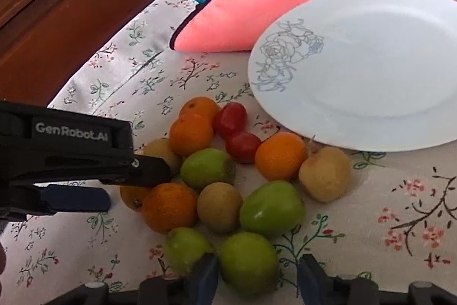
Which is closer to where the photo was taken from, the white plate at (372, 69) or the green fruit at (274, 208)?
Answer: The green fruit.
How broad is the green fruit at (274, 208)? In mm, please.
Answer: 34 millimeters.
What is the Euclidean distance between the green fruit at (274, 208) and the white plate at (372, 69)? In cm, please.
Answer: 14.1 centimeters.
